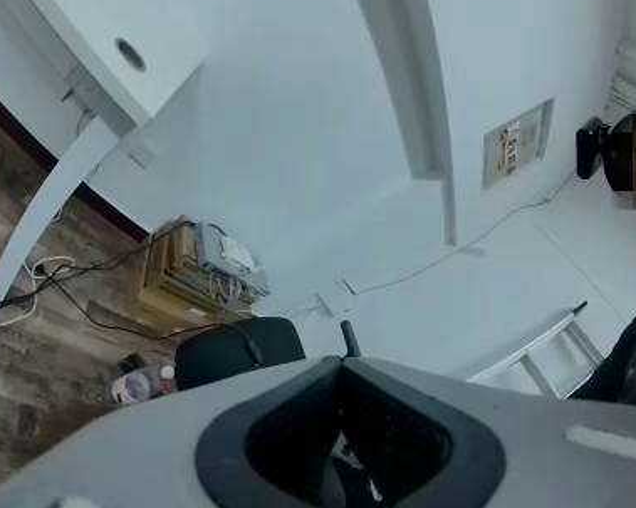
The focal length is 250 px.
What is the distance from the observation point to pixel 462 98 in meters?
0.808

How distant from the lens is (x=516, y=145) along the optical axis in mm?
1121

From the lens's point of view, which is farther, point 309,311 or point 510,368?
point 309,311

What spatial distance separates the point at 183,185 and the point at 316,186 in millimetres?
570

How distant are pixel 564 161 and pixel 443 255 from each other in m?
1.205

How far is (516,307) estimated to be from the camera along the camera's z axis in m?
1.331

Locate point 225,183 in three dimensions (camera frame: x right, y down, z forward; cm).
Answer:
(-38.4, -28.7, 100.1)

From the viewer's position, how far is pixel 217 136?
848 millimetres

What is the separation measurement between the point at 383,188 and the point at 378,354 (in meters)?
1.041

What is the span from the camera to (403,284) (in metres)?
1.700

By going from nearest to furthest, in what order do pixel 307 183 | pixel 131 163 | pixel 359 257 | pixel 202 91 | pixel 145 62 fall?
1. pixel 145 62
2. pixel 202 91
3. pixel 131 163
4. pixel 307 183
5. pixel 359 257

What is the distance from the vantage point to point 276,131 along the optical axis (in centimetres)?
89.5

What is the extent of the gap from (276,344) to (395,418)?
0.703 meters

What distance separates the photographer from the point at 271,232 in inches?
49.44

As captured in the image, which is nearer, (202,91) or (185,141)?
(202,91)

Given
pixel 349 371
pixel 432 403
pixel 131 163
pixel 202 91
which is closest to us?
pixel 432 403

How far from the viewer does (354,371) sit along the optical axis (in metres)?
0.096

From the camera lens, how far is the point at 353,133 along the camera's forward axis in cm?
98.1

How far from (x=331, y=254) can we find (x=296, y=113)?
2.683 ft

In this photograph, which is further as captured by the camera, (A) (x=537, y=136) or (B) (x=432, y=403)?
(A) (x=537, y=136)

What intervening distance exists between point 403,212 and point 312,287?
721 mm

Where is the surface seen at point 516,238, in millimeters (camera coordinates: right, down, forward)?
(1401, -89, 1512)

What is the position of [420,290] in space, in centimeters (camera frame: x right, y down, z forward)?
(68.7, 25.6, 163.5)
